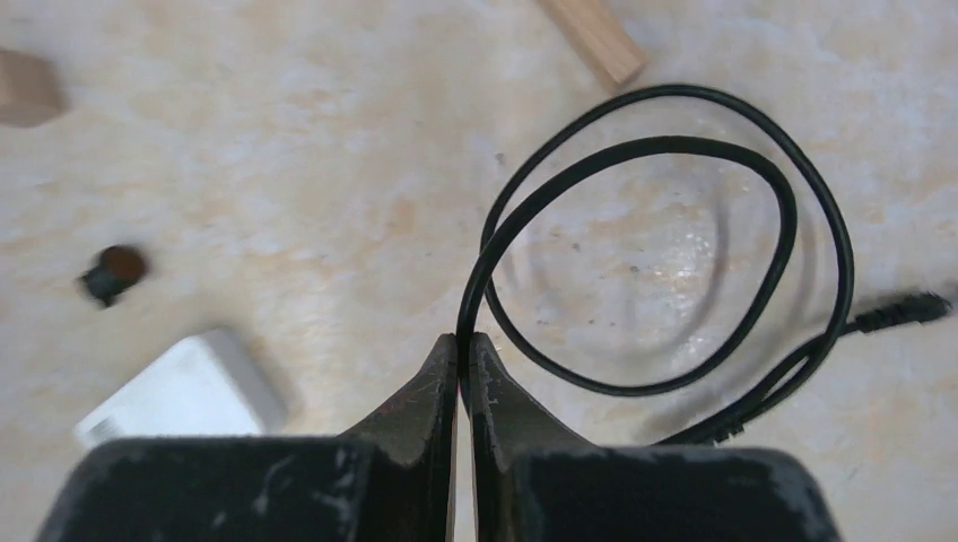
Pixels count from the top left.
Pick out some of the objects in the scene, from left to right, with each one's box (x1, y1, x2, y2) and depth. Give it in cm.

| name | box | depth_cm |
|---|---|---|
| white plastic box | [75, 329, 287, 448] | 25.4 |
| small black cylindrical part | [80, 245, 147, 308] | 26.2 |
| wooden block | [540, 0, 646, 94] | 20.3 |

